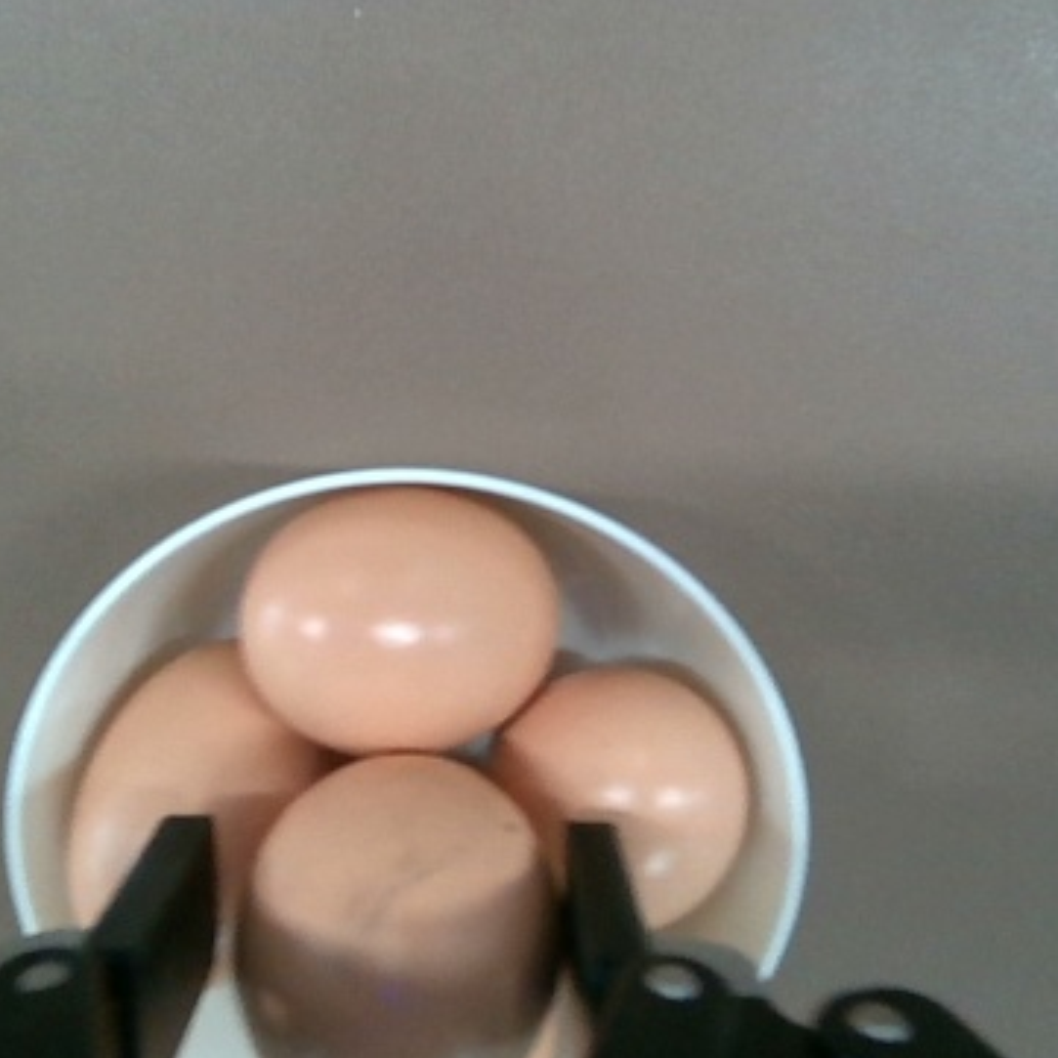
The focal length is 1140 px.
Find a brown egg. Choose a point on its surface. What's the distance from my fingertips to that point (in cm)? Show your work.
Where the fingertips would meet: pixel (389, 880), depth ≈ 16.4 cm
Brown egg: pixel (394, 939), depth ≈ 13.6 cm
Ahead = object depth - fingertip depth = 13.6 - 16.4 = -2.8 cm
Right of the fingertips ≈ 0.2 cm
Down from the fingertips ≈ -0.3 cm
Distance = √(ahead² + right² + down²) = √((-2.8)² + 0.2² + (-0.3)²) = 2.8 cm
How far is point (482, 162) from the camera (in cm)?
18.8
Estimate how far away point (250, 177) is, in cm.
18.8
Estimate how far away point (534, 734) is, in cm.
17.0
